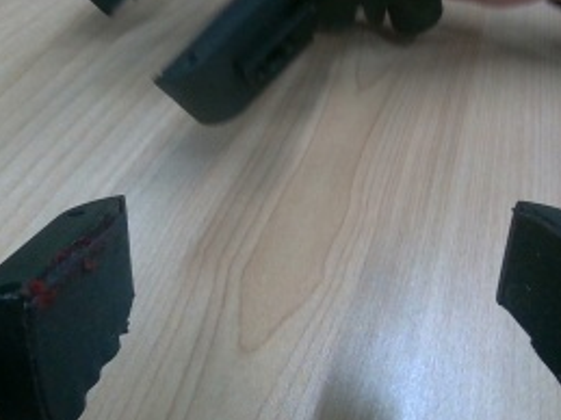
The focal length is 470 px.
> I'd like to know which is nearer the camera: pixel (559, 150) or pixel (79, 379).
A. pixel (559, 150)
B. pixel (79, 379)
B. pixel (79, 379)
> I'd like to know which is nearer the camera: pixel (50, 347) or pixel (237, 105).
A. pixel (50, 347)
B. pixel (237, 105)
A. pixel (50, 347)
> I'd like to know which is nearer the camera: pixel (401, 7) or pixel (271, 139).
A. pixel (401, 7)
B. pixel (271, 139)
B. pixel (271, 139)
> How far does pixel (237, 105) sit from pixel (555, 392)?
A. 18.2 cm
B. 12.1 cm
B. 12.1 cm
> How far is pixel (555, 392) from me, looking through this camera?
A. 51.4 cm
B. 100.9 cm
C. 26.2 cm
D. 13.4 cm
D. 13.4 cm
